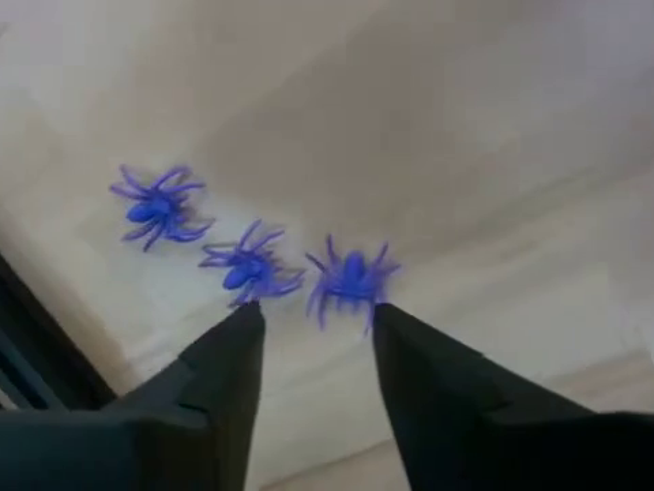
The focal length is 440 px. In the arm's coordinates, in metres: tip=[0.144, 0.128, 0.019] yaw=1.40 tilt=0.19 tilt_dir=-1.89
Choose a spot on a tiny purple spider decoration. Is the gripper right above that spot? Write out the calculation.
Tiny purple spider decoration: pixel (161, 210)
Where the gripper would land: (335, 276)
Offset right in the picture ≈ -0.056 m
Offset up in the picture ≈ 0.020 m
Picture right, in the arm's axes = (cos(yaw), sin(yaw)) = (cos(1.40), sin(1.40)) = (0.170, 0.985)
Picture up, in the arm's axes = (-sin(yaw), cos(yaw)) = (-0.985, 0.170)
Move = offset right · picture right + offset up · picture up = -0.056 · (0.170, 0.985) + 0.020 · (-0.985, 0.170) = (-0.029, -0.052) m
New position = tip + move = (0.144, 0.128) + (-0.029, -0.052) = (0.115, 0.076) m
Distance to move = √((-0.029)² + (-0.052)²) = 0.060 m
Lined up (within 0.02 m)? 0.060 ≥ 0.02, so no
